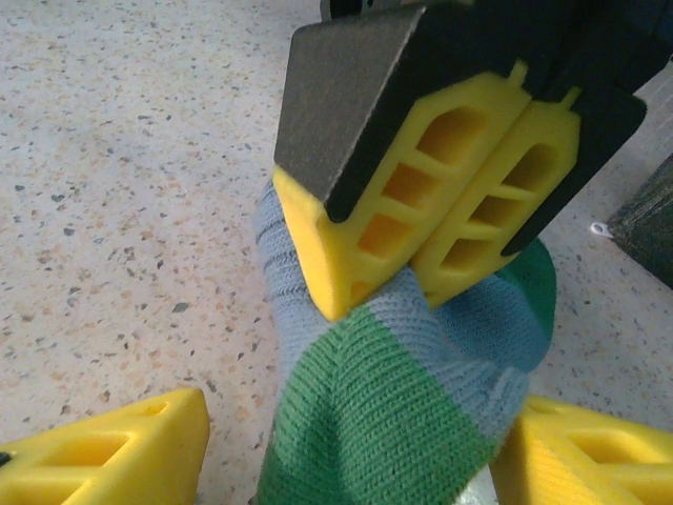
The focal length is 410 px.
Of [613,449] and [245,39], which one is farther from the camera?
[245,39]

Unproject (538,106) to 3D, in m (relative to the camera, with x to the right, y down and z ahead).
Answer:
(0.034, -0.026, 0.070)

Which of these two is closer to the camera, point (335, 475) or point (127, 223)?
point (335, 475)

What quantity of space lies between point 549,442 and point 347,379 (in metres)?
0.035

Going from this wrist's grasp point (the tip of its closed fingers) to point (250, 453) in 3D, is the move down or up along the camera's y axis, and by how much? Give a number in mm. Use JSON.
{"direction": "down", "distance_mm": 20}

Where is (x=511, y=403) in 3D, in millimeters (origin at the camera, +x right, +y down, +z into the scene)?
(32, 27, 77)

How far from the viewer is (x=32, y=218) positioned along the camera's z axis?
13.9cm

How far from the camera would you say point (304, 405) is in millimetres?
78

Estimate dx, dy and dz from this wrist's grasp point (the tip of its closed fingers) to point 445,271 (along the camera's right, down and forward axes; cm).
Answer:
(2.3, -3.1, 0.2)

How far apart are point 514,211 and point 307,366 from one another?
54 mm

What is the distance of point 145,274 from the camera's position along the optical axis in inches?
5.43

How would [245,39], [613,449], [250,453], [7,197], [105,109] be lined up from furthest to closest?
[245,39] → [105,109] → [7,197] → [250,453] → [613,449]

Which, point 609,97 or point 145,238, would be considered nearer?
point 609,97

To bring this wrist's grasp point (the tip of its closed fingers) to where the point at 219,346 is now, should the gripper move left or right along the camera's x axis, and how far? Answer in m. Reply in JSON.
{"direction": "left", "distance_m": 0.039}

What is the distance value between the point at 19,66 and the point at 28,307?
0.419 ft

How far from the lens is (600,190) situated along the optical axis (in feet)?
0.858

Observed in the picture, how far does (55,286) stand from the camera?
0.127 metres

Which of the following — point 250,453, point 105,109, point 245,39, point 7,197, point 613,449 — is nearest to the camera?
point 613,449

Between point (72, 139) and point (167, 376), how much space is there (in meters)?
0.110

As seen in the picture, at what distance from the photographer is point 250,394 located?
4.88 inches

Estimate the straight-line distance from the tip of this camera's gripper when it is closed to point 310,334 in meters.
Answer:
0.019

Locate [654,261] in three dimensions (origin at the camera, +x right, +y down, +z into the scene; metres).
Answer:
(0.167, 0.002, 0.215)

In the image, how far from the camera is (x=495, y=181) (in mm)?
79

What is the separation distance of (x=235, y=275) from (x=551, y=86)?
11.4 centimetres

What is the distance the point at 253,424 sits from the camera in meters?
0.119

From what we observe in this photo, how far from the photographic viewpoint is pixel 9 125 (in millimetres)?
160

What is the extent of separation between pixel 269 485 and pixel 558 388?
129 mm
